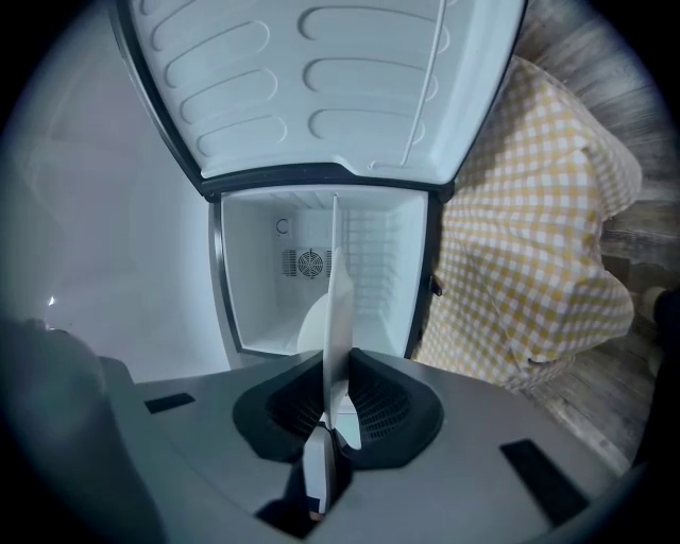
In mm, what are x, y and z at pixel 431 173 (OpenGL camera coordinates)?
(118, 126, -173)

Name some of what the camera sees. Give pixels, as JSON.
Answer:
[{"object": "plate", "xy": [337, 309]}]

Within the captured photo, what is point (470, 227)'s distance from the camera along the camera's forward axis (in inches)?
8.41

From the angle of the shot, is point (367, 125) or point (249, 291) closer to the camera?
point (367, 125)

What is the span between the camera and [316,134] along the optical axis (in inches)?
6.78

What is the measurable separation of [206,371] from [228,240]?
2.062 meters

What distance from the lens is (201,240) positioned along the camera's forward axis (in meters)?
1.210

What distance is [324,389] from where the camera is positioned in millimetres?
89

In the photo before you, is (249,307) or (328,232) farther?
(328,232)

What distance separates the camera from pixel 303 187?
27.1 centimetres

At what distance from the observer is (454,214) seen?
25.3 centimetres

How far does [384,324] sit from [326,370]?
432 millimetres

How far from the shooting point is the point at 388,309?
1.562 ft

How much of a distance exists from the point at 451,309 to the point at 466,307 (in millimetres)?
43

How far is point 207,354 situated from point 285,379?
2181 mm

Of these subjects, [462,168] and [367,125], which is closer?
[367,125]

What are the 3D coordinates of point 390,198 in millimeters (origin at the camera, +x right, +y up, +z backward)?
(104, 150, -307)

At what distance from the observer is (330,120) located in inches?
6.16
